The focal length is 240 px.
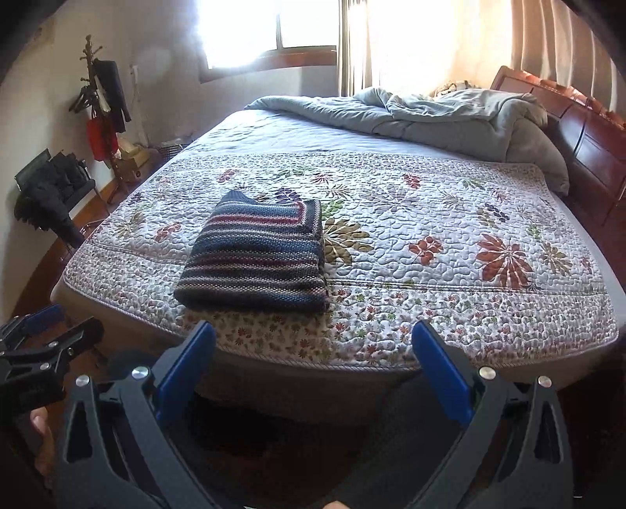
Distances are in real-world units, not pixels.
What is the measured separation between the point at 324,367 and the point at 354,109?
124.6 centimetres

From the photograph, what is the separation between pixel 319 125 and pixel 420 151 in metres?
0.600

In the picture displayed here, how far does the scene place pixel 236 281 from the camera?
356 mm

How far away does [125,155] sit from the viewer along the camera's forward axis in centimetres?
170.1

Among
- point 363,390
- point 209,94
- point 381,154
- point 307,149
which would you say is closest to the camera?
point 363,390

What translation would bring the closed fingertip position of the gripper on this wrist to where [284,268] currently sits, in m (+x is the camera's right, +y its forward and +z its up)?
(-0.047, 0.240, 0.020)

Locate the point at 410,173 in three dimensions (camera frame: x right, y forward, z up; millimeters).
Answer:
(316, 714, 276)

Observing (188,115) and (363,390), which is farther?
(188,115)

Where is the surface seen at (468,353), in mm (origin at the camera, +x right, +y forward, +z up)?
(238, 293, -149)

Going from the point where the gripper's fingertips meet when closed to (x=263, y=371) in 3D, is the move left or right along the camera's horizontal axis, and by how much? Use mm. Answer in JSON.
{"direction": "left", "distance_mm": 78}

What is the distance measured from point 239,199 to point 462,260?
485 mm

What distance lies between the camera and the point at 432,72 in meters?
1.488

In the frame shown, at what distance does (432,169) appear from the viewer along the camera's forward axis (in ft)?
2.383

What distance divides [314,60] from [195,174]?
1.719 metres

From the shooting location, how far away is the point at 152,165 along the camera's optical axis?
208.0 cm

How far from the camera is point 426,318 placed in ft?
1.144

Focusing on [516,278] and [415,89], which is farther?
[415,89]

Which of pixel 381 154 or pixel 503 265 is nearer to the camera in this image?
pixel 503 265

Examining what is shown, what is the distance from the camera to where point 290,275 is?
36.2 centimetres

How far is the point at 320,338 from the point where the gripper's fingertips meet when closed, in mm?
231

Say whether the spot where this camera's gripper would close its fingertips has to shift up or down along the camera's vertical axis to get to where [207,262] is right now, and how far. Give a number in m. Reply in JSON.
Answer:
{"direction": "up", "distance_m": 0.028}

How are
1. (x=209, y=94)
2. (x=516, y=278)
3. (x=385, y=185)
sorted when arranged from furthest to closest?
(x=209, y=94), (x=385, y=185), (x=516, y=278)

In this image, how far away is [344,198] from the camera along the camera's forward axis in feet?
1.979

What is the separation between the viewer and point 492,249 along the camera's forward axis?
428 millimetres

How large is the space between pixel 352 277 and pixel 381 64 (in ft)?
6.573

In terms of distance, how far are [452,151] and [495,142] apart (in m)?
0.214

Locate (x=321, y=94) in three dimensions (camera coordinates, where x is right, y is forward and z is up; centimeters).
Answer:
(6.7, 182.3, 147.9)
